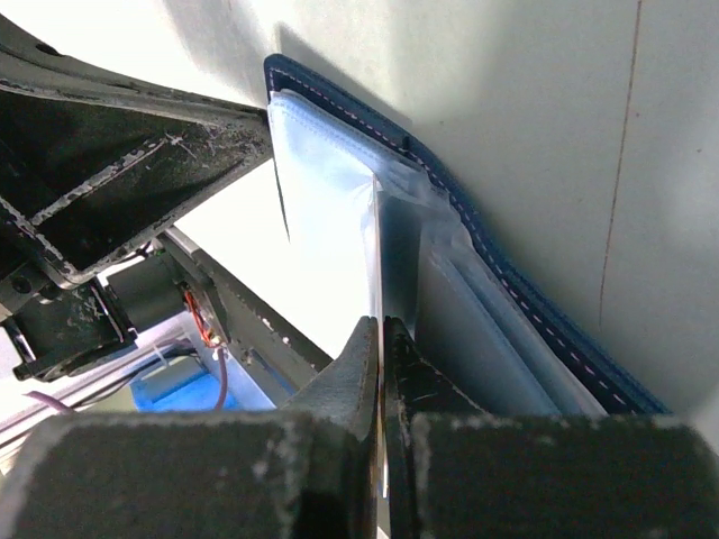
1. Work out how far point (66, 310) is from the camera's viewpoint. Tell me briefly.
Along the camera's viewing axis, point (66, 310) is 41.1 cm out.
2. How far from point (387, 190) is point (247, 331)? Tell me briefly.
The distance separating point (247, 331) and point (387, 190) is roughly 27.8 cm.
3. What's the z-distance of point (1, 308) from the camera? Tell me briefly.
The estimated depth of point (1, 308) from the camera is 15.3 cm.
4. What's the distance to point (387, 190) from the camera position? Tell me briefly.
The camera sees point (387, 190) at a depth of 12.1 cm.
